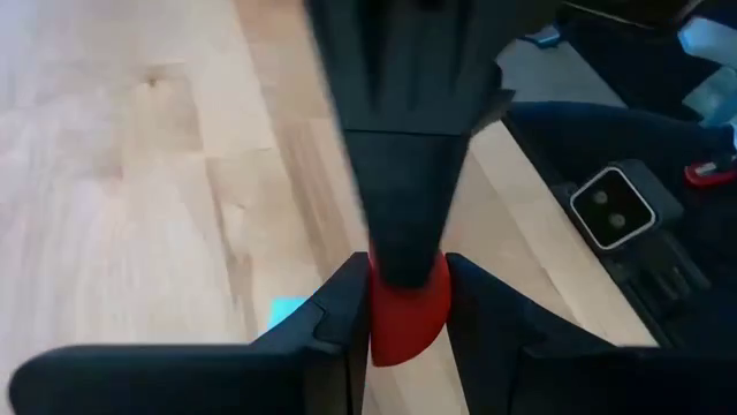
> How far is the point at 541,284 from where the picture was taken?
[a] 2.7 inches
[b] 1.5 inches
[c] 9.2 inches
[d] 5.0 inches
c
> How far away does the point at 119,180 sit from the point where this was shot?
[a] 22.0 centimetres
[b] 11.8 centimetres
a
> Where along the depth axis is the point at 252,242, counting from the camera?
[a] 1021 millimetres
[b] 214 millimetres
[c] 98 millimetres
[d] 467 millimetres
b
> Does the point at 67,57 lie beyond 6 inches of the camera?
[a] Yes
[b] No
a
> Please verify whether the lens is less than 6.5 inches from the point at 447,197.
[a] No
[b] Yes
b
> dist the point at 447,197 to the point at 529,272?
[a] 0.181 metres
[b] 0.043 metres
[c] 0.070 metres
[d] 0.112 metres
a
